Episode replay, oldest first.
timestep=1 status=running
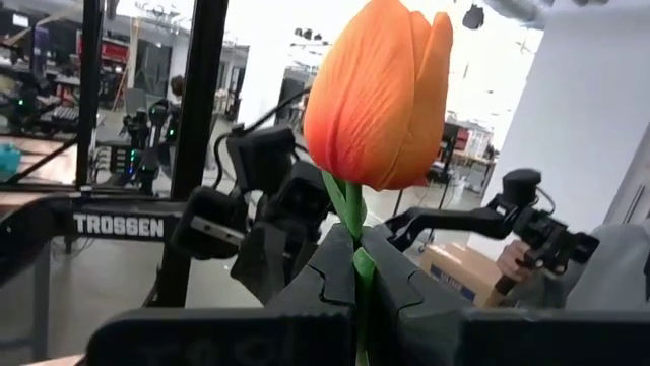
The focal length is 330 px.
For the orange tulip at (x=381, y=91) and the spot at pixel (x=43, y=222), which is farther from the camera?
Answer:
the spot at pixel (x=43, y=222)
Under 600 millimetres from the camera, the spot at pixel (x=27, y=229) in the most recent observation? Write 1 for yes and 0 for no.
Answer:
1
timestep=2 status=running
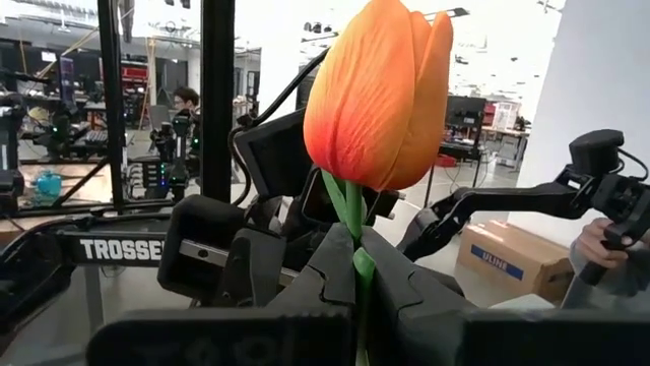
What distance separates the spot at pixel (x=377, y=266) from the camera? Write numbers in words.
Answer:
seventy-seven millimetres
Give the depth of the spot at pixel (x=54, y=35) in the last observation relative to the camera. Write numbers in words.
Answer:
three thousand nine hundred seven millimetres
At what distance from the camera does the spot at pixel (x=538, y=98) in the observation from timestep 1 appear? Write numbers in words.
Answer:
two thousand eight hundred forty-two millimetres
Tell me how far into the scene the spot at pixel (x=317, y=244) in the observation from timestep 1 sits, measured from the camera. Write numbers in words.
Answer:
two hundred ninety-two millimetres
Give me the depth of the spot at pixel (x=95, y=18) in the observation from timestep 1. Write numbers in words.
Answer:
one thousand four hundred eleven millimetres
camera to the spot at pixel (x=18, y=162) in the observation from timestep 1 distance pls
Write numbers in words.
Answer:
one thousand four hundred forty-six millimetres
